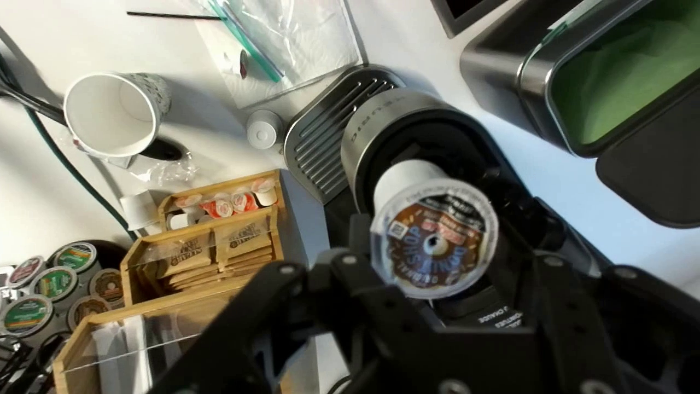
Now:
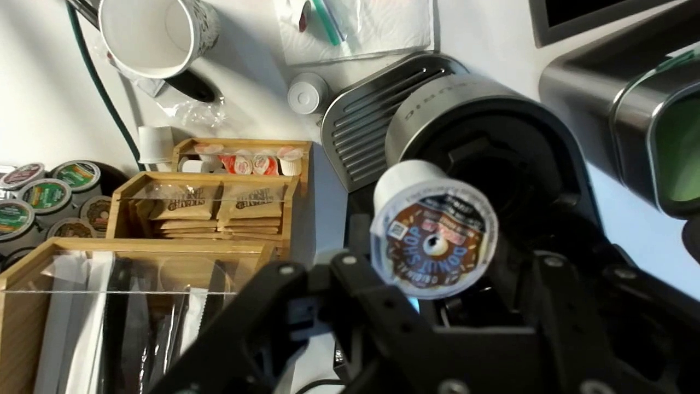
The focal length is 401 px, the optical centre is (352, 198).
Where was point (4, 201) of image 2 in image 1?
[18, 299]
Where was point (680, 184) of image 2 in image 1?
[586, 130]
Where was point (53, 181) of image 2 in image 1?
[56, 269]
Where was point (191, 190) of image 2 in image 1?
[186, 243]
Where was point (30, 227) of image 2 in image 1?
[51, 316]
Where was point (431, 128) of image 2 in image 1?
[372, 147]
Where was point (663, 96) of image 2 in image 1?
[550, 64]
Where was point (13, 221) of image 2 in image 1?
[35, 315]
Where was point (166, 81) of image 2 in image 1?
[137, 153]
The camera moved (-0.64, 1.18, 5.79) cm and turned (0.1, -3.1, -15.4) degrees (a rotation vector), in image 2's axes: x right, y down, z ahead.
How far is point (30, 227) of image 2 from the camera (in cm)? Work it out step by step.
In image 1: (51, 316)
Lens distortion: small
Without the rotation = (51, 316) rotated by (-0.1, 3.1, 15.4) degrees = (64, 234)
Parallax in x = 64 − 30 = 34 px
Pixels from centre = 64 − 352 = -288 px
Depth = (focal length × move right − pixels from centre × move ahead) ÷ parallax = (401 × (-0.64) − (-288) × 5.79) ÷ 34 = (-256.64 − (-1667.52)) ÷ 34 = 1410.88 ÷ 34 = 41.5 cm
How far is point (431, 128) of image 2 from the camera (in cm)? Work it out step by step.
In image 1: (372, 147)
Lens distortion: small
Without the rotation = (372, 147) rotated by (-0.1, 3.1, 15.4) degrees = (406, 158)
Parallax in y = 158 − 128 = 30 px
Pixels from centre = 158 − 198 = -40 px
Depth = (focal length × move down − pixels from centre × move ahead) ÷ parallax = (401 × 1.18 − (-40) × 5.79) ÷ 30 = (473.18 − (-231.6)) ÷ 30 = 704.78 ÷ 30 = 23.5 cm
